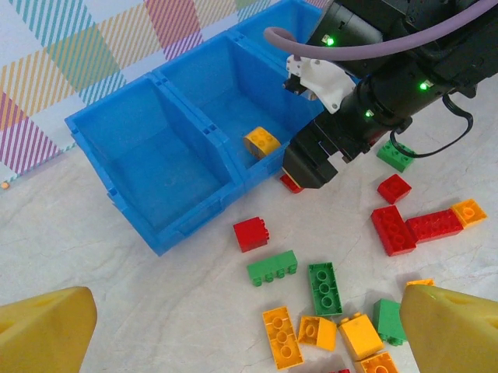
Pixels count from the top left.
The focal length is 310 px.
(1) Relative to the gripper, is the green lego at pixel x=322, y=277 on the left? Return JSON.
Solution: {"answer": false}
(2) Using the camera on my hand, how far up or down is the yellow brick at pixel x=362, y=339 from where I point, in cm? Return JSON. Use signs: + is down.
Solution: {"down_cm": 22.6}
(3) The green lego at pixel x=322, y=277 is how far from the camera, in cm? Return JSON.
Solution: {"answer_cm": 39.3}
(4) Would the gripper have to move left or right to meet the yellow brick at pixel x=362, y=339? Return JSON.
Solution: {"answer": "right"}
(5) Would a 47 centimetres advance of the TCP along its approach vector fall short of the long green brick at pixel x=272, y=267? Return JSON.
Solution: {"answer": false}
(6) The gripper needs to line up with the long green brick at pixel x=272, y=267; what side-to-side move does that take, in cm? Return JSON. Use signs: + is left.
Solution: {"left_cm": -3.5}
